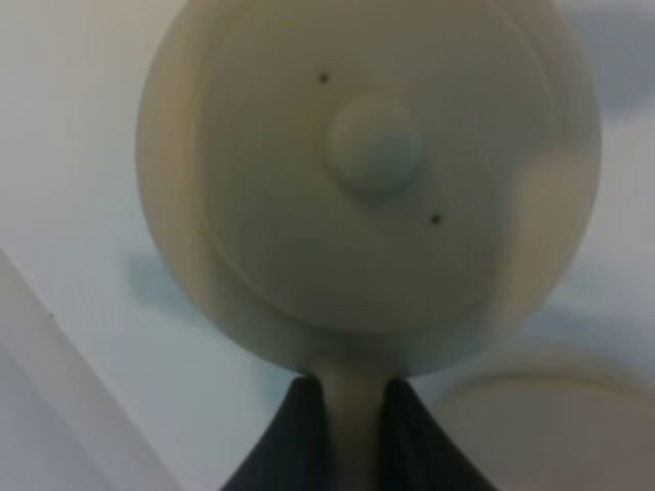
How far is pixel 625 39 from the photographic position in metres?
0.13

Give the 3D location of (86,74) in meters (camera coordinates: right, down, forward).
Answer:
(-0.088, -0.061, 0.230)

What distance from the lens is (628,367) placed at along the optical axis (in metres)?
0.16

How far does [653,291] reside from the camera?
0.498 ft

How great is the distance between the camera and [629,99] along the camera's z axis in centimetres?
13.8

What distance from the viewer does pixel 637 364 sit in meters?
0.16

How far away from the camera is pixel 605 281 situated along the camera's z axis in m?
0.16

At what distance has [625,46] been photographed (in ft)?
0.44

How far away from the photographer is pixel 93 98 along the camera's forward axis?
234 mm
